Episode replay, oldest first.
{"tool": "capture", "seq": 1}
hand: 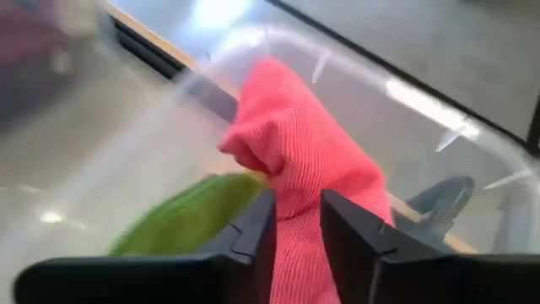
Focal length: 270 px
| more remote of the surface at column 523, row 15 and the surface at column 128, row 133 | the surface at column 523, row 15 |
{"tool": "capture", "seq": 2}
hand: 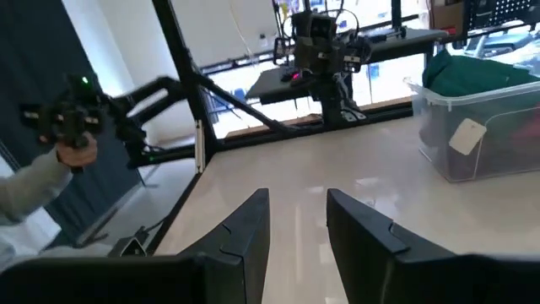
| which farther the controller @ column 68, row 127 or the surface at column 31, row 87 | the surface at column 31, row 87 |
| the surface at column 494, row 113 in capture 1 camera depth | 1456 mm |
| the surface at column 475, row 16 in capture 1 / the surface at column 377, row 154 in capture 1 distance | 2224 mm |
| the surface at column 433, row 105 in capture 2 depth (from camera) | 444 mm |
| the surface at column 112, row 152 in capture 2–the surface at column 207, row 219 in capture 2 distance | 2435 mm |
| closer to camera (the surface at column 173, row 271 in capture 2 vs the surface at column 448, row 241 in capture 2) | the surface at column 173, row 271 in capture 2 |
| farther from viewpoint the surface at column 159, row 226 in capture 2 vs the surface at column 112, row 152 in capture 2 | the surface at column 112, row 152 in capture 2 |
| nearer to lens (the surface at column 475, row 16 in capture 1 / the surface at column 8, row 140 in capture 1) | the surface at column 8, row 140 in capture 1 |
